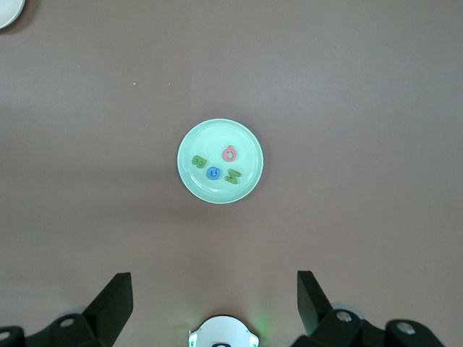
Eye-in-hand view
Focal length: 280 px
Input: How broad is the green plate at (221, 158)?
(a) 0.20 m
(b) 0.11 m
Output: (a)
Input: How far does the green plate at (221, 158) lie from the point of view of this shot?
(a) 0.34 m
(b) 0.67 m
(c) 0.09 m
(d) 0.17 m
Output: (b)
